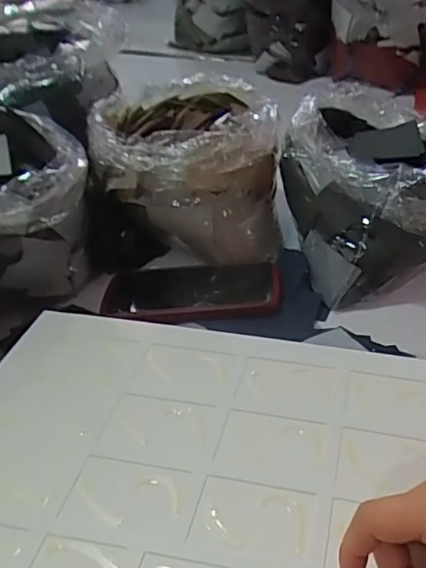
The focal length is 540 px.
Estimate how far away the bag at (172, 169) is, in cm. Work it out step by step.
Endpoints: (89, 157), (279, 157)
Real span ≈ 21.3 cm
Span in pixels = 279 - 89 = 190 px
Depth = focal length × real span / span in pixels = 540 × 21.3 / 190 = 60.5 cm
